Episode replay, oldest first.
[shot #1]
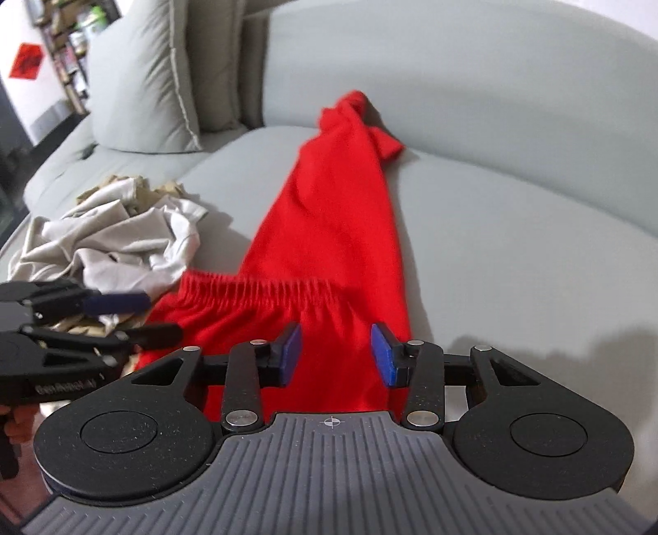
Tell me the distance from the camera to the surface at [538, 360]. 21.5 cm
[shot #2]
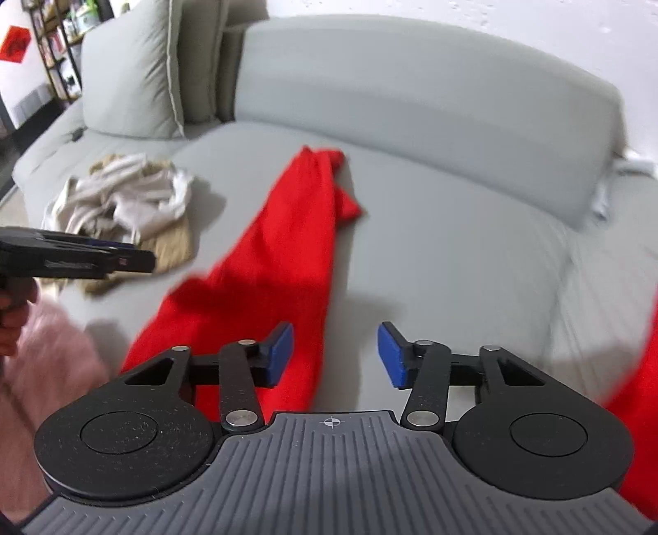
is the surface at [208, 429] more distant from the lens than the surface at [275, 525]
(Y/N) Y
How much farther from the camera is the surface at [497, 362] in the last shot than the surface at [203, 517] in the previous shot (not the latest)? 4.9 cm
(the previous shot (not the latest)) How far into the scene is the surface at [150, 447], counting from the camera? 4.4 cm
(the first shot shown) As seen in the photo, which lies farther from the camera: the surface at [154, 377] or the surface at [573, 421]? the surface at [154, 377]
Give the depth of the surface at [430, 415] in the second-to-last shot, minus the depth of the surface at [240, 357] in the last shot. -2.6 cm
